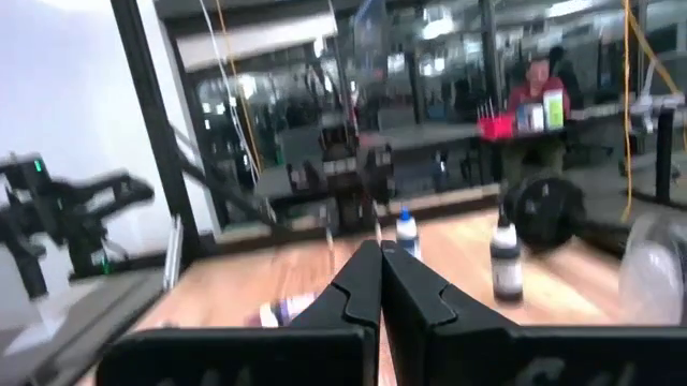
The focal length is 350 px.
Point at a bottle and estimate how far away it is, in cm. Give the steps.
Location: (505, 247)
Opposite edges: (501, 205), (509, 301)
Size in pixels = sqrt((509 - 501)^2 + (301 - 205)^2) = 96 px
Actual size: about 12.0 cm
Distance from the camera = focal length * actual size / size in pixels = 350 * 12.0 / 96 = 43.8 cm
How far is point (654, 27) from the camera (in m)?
2.879
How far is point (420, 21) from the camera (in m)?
3.174
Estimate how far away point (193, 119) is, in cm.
332.1
